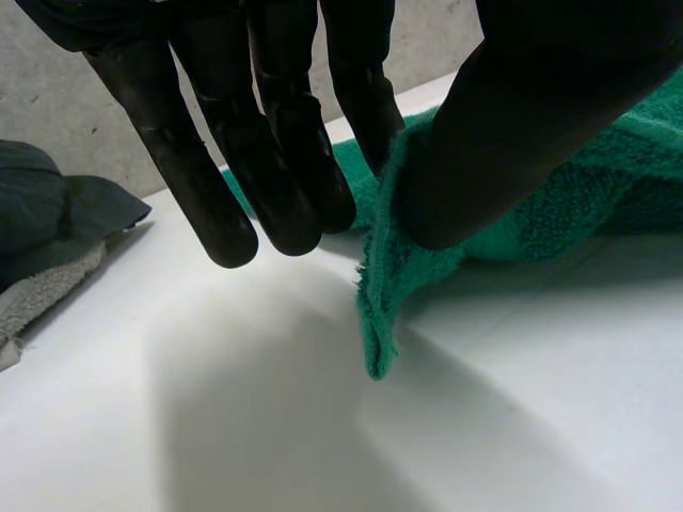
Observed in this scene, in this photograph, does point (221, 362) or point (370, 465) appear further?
point (221, 362)

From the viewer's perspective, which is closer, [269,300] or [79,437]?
[79,437]

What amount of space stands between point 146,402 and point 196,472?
4.9 cm

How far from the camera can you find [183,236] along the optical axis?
34.2 centimetres

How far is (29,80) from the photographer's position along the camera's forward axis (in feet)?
1.580

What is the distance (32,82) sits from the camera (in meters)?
0.483

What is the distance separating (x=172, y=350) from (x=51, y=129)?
0.458 meters

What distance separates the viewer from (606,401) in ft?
0.401

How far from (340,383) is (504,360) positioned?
0.191 feet

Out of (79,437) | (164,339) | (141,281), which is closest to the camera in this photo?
(79,437)

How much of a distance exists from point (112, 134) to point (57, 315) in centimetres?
35.4

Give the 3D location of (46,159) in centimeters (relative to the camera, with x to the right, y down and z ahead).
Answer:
(-22.9, -7.7, 32.1)

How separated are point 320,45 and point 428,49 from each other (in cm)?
21.6

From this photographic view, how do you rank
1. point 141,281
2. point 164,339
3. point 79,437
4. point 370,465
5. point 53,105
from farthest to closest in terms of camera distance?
1. point 53,105
2. point 141,281
3. point 164,339
4. point 79,437
5. point 370,465

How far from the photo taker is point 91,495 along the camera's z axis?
13.5 centimetres

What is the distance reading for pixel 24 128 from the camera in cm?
49.1

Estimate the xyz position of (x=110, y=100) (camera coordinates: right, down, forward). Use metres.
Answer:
(-0.294, -0.201, 0.526)

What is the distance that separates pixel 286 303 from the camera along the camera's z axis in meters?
0.207

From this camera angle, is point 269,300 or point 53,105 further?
point 53,105

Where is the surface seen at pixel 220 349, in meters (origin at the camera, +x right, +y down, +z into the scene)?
(-0.055, 0.040, 0.188)

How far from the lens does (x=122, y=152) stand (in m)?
0.547

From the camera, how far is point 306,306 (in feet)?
0.655

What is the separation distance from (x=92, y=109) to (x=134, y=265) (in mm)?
324
